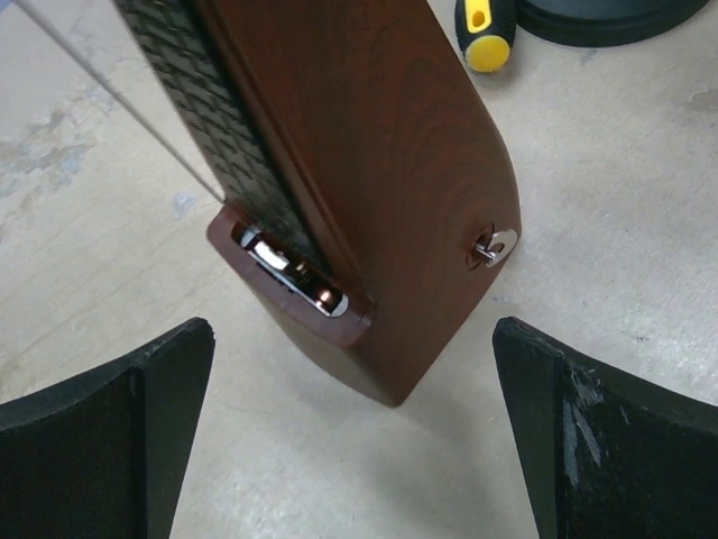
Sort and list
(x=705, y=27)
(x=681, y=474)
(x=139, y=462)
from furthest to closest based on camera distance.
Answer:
(x=705, y=27), (x=139, y=462), (x=681, y=474)

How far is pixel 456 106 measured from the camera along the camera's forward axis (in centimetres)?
14.1

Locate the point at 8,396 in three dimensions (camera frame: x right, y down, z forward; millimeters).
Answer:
(-196, 71, 268)

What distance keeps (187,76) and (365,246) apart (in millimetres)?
62

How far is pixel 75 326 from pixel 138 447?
8.23 inches

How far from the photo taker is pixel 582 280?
0.669 feet

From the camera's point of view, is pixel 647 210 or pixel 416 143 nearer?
pixel 416 143

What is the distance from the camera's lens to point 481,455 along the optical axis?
189 millimetres

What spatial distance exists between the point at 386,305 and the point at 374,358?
0.02 metres

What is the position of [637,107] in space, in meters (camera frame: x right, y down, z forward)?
(0.130, -0.076, 0.228)

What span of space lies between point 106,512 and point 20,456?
29 millimetres

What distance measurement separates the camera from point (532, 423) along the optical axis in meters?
0.12

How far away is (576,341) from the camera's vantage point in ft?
0.64

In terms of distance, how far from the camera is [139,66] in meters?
0.35

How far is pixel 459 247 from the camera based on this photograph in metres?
0.18

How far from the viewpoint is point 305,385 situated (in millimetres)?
221

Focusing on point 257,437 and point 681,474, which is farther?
point 257,437

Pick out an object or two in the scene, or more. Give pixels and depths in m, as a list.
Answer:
- brown wooden pyramid metronome [378,146]: 0.127 m
- small metal side key [490,245]: 0.190 m
